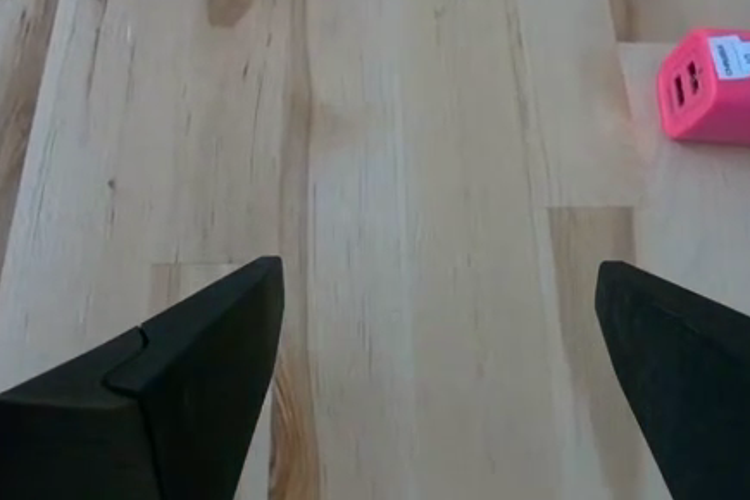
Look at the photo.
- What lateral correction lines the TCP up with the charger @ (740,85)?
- Right: 10.6cm.
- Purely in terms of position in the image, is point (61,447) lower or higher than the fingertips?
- Lower.
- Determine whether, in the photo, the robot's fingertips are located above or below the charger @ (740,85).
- Below.
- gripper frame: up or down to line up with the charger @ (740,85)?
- Up.
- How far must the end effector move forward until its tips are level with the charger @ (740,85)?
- Roughly 8.9cm.
